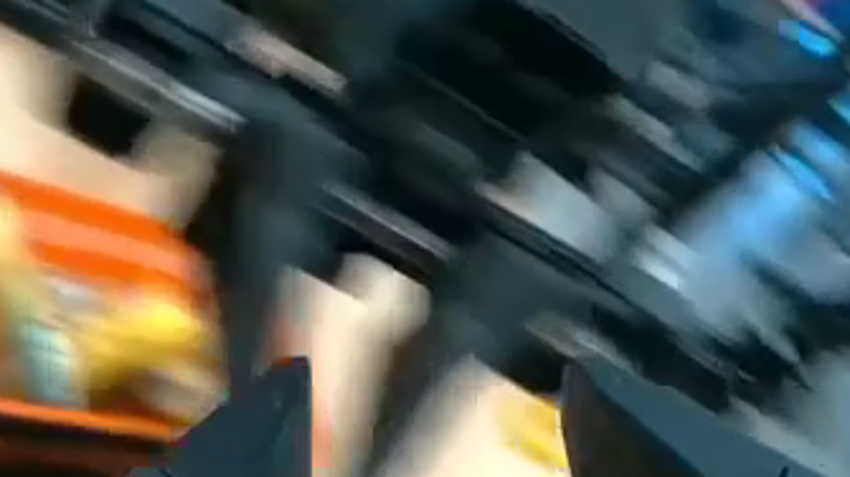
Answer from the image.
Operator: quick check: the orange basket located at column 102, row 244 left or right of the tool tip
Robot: It's left for the orange basket located at column 102, row 244.
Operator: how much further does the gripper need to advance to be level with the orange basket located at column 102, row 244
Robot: Roughly 0.246 m ahead of the tips.
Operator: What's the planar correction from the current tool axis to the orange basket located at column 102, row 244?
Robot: Move 0.125 m left and 0.071 m down.
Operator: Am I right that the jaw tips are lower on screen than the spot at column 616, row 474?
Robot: No.
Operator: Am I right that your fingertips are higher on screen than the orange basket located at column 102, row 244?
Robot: No.
